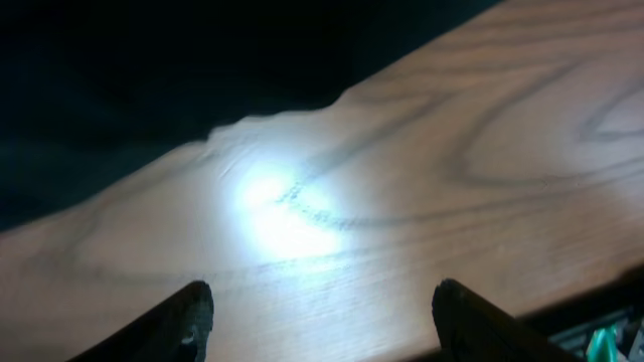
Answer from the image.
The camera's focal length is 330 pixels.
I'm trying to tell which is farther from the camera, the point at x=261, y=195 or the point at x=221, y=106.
Of the point at x=261, y=195 and the point at x=221, y=106, the one sitting further away is the point at x=261, y=195.
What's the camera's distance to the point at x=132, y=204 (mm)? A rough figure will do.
From where the picture was taken, the point at x=132, y=204 is about 152 mm away.
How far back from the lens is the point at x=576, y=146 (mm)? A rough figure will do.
The estimated depth of the point at x=576, y=146 from the camera is 208 mm.
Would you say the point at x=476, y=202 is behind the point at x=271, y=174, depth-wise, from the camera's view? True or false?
true
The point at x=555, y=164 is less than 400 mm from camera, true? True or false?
true
